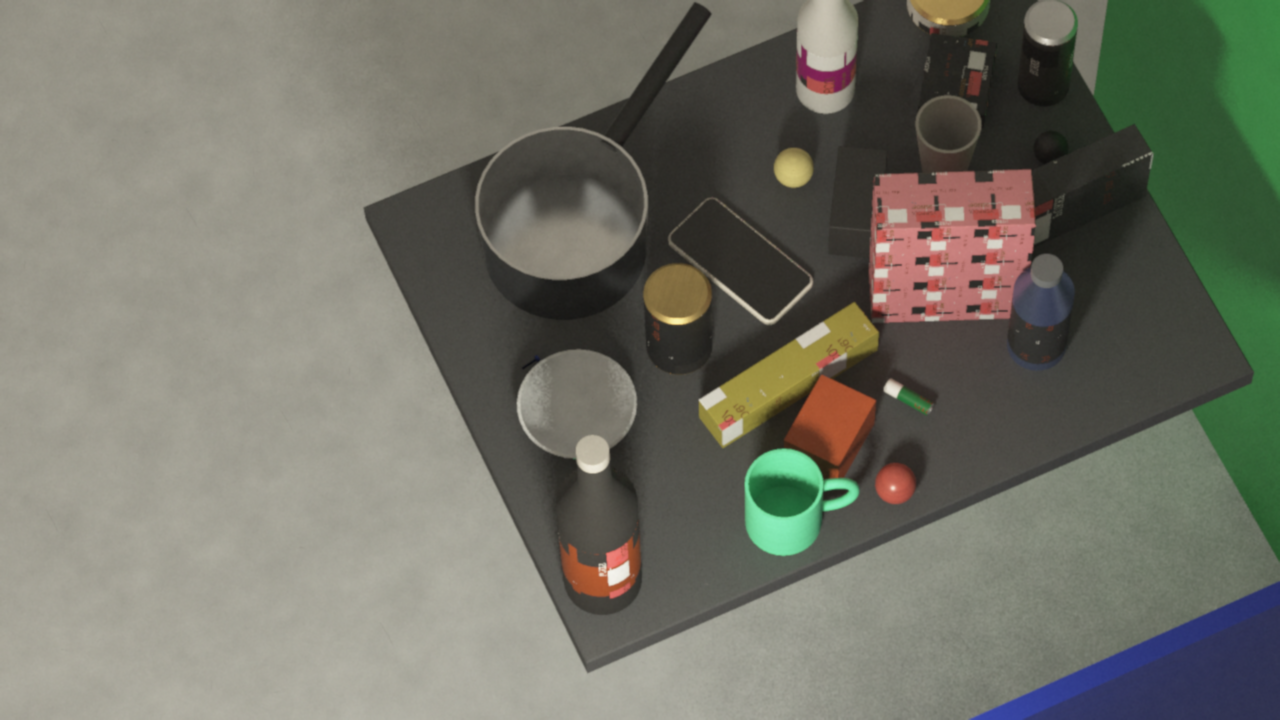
The vector from the pot located at column 574, row 205 to the can located at column 1047, row 52 has a length of 0.5 m.
From the image, the width of the mug located at column 789, row 501 is estimated at 0.1 m.
